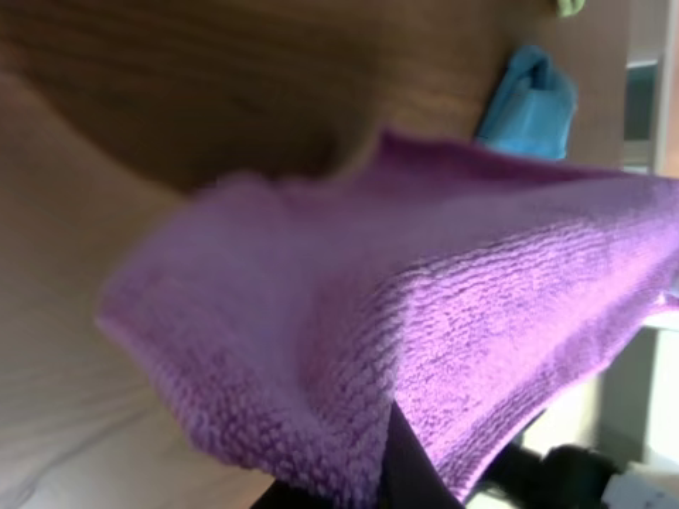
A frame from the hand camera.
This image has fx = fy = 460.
the spot at (618,136) distance from viewpoint: 33 inches
camera range to the spot at (118,448): 11 inches
the spot at (60,212)/the spot at (362,416) farther from lens: The spot at (60,212)
depth reading for the spot at (603,125): 31 inches
